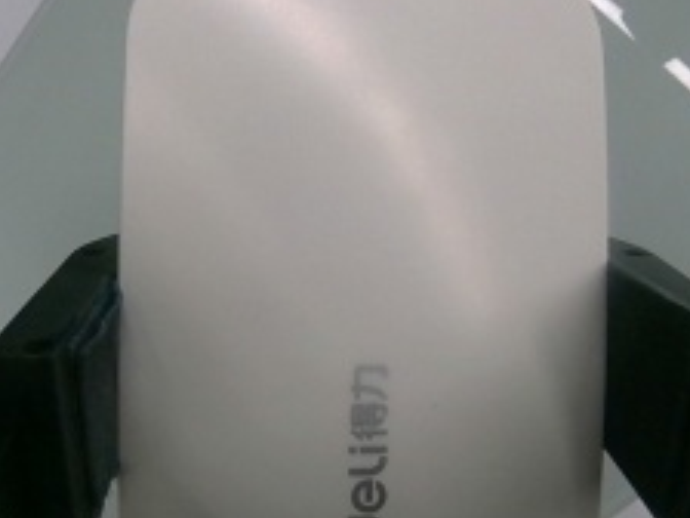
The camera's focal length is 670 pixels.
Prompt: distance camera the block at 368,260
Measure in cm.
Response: 8.6 cm

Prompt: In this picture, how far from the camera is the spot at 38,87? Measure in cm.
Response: 20.6 cm

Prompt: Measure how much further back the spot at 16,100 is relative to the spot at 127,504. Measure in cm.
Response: 12.5 cm

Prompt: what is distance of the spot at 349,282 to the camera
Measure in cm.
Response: 8.5 cm

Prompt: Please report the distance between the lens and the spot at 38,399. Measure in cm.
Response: 6.7 cm

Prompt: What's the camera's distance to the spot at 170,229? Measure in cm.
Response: 8.4 cm

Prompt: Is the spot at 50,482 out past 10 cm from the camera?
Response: nope

